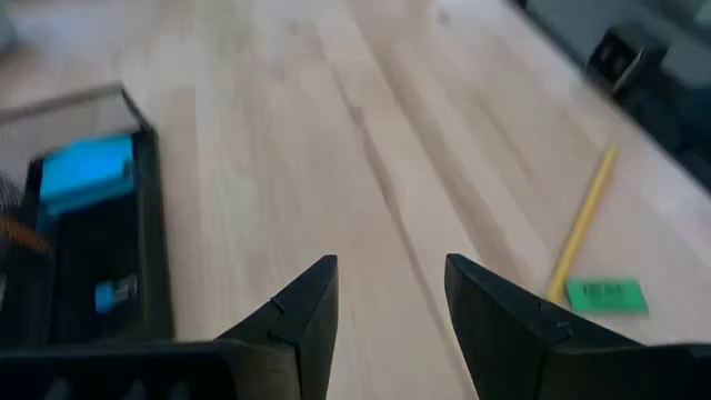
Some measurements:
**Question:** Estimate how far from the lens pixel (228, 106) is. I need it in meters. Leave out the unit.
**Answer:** 0.353

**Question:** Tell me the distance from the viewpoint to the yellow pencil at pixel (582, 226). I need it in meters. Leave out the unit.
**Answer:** 0.260

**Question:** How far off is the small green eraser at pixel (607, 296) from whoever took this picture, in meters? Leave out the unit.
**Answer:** 0.228

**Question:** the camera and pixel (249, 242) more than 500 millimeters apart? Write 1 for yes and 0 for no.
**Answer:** 0

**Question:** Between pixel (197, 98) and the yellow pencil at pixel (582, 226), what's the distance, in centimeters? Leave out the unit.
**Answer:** 36.4

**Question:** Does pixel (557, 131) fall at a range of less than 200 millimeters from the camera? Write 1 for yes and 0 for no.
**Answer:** 0

